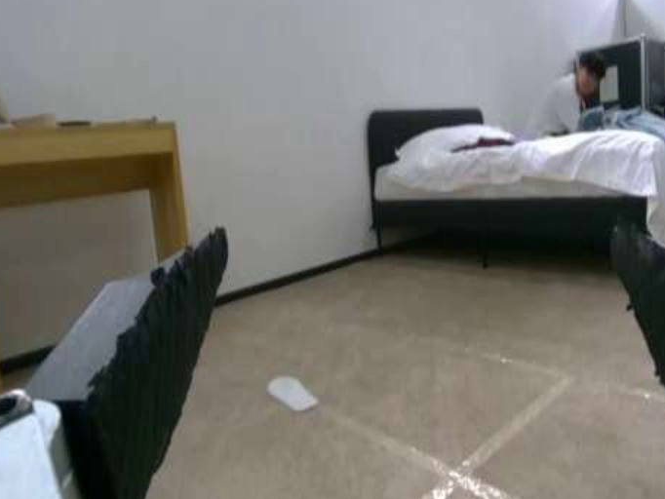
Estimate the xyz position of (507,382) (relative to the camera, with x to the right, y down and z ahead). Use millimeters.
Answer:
(552, 314, 1446)

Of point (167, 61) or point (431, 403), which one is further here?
point (167, 61)

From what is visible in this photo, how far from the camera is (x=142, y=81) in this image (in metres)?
2.549

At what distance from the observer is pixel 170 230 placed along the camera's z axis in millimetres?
2372

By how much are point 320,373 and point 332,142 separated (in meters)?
1.779

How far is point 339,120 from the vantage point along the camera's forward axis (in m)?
3.322

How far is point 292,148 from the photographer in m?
3.091

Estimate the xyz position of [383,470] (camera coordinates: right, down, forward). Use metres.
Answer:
(0.126, 0.401, 1.144)

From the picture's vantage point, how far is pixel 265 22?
2.957m

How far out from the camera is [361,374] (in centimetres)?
167.1

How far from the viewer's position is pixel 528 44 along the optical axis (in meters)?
4.739

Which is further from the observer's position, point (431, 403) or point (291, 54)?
point (291, 54)

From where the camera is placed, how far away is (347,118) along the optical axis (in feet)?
11.009

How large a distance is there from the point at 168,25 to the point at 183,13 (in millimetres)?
106

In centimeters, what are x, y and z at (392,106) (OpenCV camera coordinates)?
(46.6, -82.4, 361.1)

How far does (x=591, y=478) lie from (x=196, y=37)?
250.8cm

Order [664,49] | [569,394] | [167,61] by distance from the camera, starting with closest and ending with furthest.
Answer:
1. [569,394]
2. [167,61]
3. [664,49]

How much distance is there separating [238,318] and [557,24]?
14.849 feet

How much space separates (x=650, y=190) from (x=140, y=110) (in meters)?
2.480

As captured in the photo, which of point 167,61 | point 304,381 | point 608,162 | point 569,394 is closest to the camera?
point 569,394

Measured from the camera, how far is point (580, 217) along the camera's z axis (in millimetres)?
2297

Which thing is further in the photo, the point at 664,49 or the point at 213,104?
the point at 664,49

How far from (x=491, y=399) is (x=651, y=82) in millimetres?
4694
